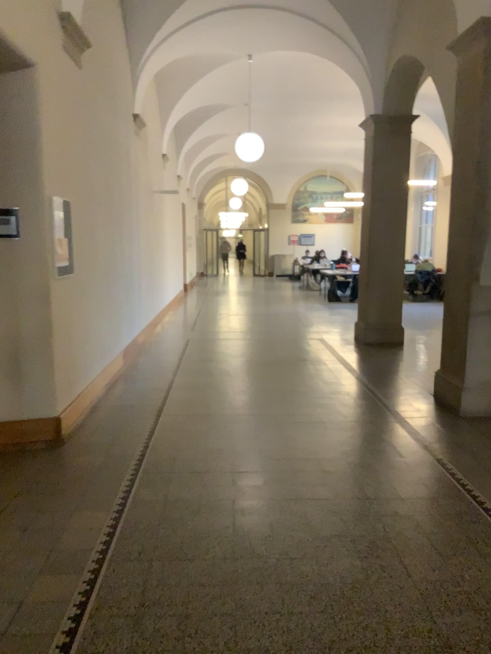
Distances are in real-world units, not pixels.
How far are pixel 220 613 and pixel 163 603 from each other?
0.25 m

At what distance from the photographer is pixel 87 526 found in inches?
114

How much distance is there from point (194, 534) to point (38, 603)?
82 centimetres

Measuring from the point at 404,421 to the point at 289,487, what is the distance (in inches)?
62.5

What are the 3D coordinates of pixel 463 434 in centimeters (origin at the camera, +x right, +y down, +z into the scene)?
(170, 89, 426)

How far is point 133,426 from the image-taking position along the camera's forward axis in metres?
4.45

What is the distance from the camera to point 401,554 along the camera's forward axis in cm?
267

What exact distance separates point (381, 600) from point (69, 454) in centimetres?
238

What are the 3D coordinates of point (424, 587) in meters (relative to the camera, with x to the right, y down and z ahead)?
(0.79, 1.18, 2.42)

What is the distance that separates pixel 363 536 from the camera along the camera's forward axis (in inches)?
111

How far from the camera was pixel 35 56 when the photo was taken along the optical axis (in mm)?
3689

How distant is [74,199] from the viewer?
173 inches

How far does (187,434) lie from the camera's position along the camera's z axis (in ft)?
14.0

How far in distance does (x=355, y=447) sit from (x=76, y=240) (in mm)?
2741

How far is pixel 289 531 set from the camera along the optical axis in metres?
2.87

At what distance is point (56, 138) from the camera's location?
393 centimetres

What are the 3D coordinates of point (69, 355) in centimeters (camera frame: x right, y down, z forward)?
(-137, 27, 427)

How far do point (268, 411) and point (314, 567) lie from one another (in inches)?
89.8
